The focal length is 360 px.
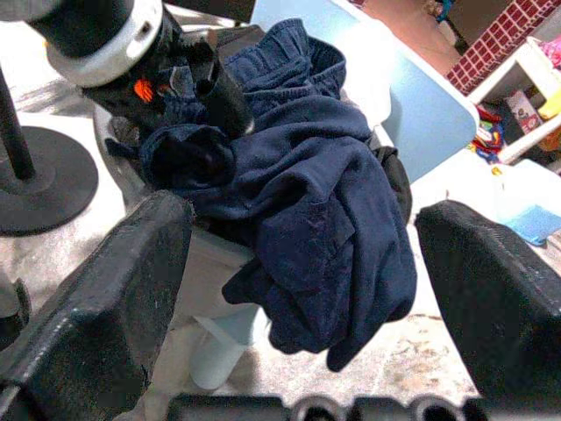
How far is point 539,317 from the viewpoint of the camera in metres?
0.061

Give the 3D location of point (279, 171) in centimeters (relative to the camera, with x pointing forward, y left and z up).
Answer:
(24.3, 0.1, 2.4)

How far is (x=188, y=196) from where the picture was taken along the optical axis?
257mm

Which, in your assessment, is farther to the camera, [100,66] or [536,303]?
[100,66]

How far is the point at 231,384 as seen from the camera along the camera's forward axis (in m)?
0.751

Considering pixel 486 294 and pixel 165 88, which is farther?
pixel 165 88

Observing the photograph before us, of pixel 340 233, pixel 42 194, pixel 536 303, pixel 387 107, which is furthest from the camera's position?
pixel 42 194

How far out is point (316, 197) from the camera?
214mm

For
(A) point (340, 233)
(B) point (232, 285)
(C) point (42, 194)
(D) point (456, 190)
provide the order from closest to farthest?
1. (A) point (340, 233)
2. (B) point (232, 285)
3. (C) point (42, 194)
4. (D) point (456, 190)

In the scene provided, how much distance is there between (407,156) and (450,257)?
0.452m

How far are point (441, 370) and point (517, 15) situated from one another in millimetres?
1655

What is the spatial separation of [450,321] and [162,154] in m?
0.223

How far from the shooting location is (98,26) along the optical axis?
0.174 m

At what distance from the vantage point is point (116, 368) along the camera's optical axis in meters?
0.064

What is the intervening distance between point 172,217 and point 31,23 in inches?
5.86

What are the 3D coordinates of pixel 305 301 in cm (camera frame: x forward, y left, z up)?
(23.3, -1.6, -6.2)

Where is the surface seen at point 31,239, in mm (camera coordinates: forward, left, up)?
(757, 530, -72)

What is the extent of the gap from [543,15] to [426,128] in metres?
1.664

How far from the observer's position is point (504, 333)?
68 mm

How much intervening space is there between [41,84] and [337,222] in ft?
3.631

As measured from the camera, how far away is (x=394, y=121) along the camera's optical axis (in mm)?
493

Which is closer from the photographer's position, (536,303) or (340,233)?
(536,303)

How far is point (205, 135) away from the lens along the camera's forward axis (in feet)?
0.800
